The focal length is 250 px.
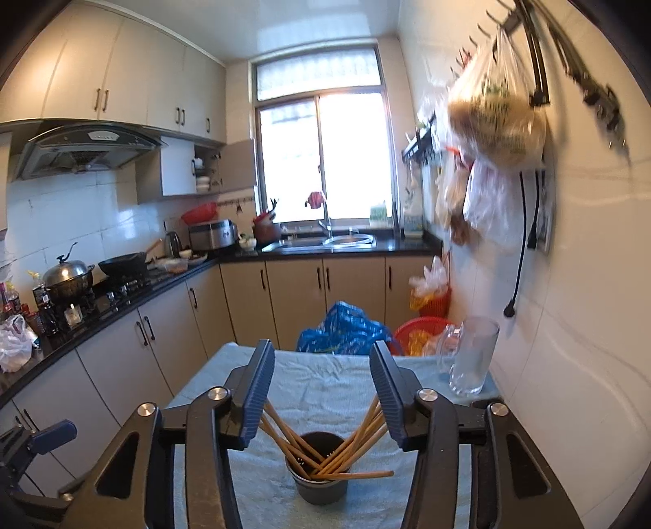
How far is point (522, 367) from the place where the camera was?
0.470 meters

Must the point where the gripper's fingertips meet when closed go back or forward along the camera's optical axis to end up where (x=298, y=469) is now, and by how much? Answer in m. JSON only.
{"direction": "forward", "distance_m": 0.110}

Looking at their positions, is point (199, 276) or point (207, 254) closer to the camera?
point (199, 276)

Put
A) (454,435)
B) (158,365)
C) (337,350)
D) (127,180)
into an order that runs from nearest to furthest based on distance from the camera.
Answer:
(454,435) → (337,350) → (158,365) → (127,180)

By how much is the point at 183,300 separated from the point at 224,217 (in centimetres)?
106.4

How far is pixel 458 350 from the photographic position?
0.430 meters

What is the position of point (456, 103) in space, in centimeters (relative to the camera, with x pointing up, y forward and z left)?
(36.7, 36.1, -27.9)

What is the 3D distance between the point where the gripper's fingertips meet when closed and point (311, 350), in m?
0.793

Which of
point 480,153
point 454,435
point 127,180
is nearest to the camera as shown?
point 454,435

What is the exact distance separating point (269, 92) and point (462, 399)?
2.531 meters

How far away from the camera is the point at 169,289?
1161 millimetres

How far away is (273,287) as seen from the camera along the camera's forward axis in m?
1.610

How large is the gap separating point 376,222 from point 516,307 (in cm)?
147.8

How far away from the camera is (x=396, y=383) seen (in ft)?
0.276

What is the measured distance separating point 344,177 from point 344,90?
2.650ft

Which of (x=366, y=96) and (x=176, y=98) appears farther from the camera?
(x=366, y=96)

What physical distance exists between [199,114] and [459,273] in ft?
6.718

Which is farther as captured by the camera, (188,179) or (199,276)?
(188,179)

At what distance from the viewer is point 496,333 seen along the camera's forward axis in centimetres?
37.3

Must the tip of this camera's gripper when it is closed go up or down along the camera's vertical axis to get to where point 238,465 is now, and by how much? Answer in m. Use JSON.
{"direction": "down", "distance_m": 0.268}

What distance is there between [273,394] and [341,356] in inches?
7.85

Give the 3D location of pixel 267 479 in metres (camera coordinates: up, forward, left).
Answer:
(-0.309, 0.294, 0.083)

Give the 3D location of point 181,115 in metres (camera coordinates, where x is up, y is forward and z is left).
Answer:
(1.149, 1.245, 0.965)

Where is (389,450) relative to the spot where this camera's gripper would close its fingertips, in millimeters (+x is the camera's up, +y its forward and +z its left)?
(-246, 207, -113)

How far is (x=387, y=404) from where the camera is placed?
0.273 ft

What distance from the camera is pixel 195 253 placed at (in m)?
1.639

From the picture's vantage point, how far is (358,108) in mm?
1708
